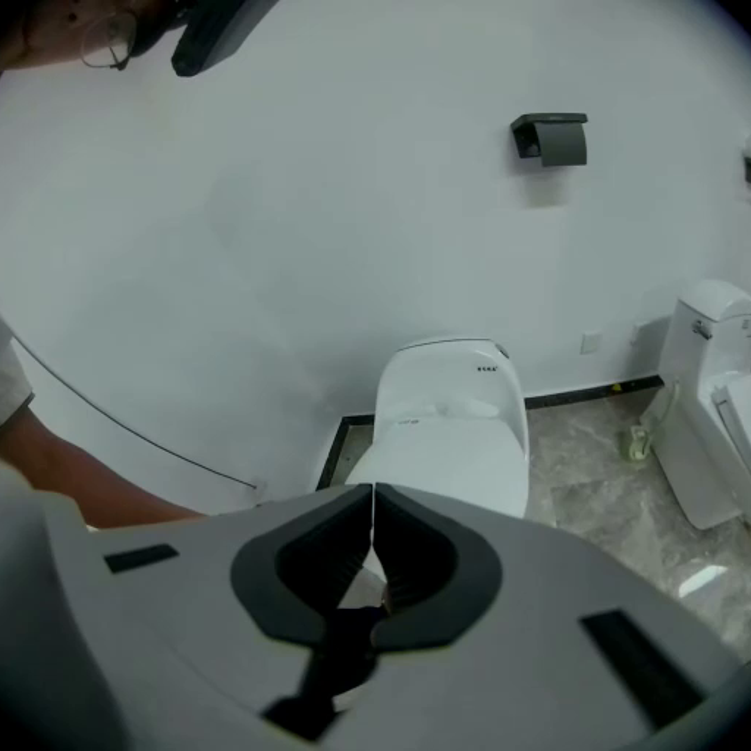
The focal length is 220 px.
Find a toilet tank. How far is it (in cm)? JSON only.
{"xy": [445, 393], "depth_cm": 59.0}
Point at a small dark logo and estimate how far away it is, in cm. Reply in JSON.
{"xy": [487, 368], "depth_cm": 49.9}
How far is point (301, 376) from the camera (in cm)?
104.7
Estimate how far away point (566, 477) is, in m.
0.65
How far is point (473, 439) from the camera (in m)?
0.51
